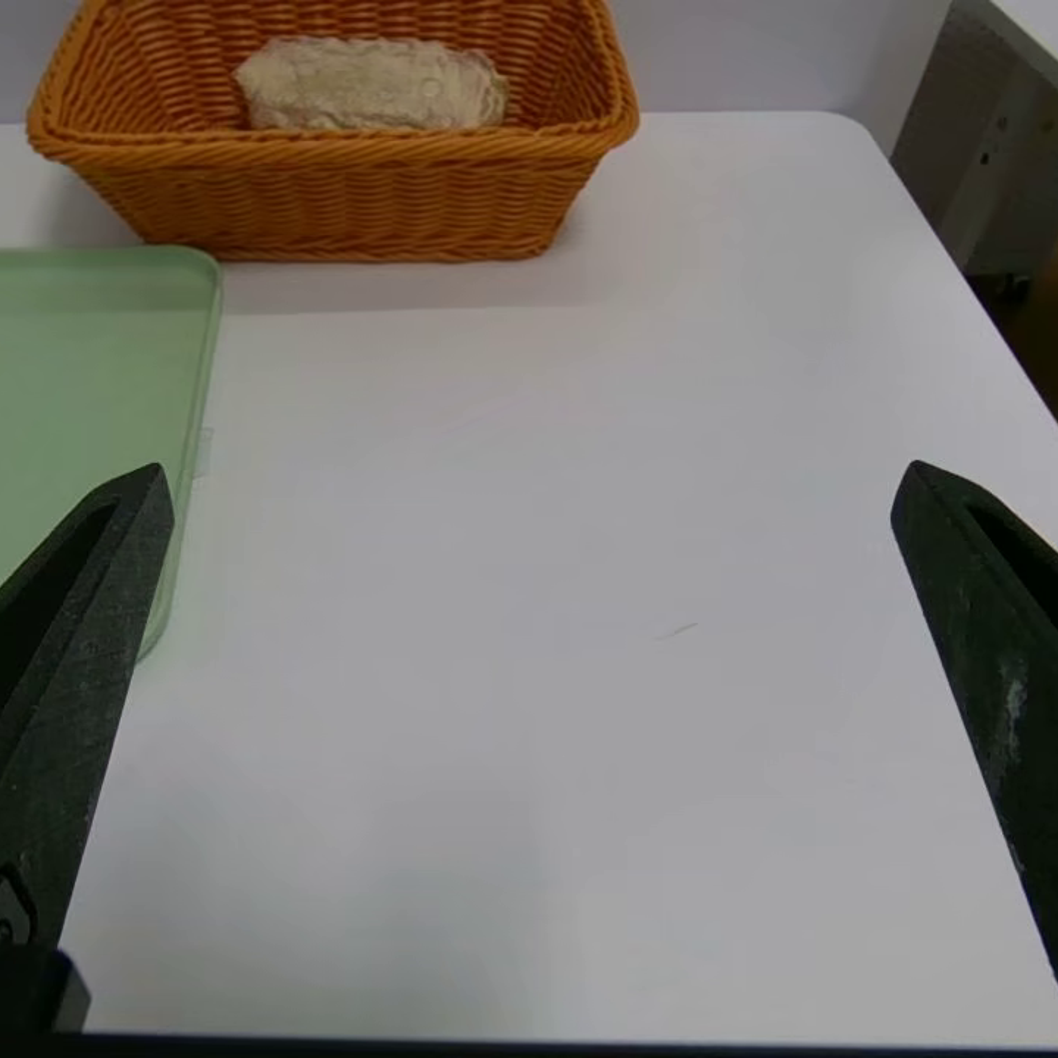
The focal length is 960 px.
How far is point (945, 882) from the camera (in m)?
0.309
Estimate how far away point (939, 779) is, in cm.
33.3
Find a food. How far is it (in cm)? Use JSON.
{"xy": [372, 81], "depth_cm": 53.3}
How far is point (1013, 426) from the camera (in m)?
0.446
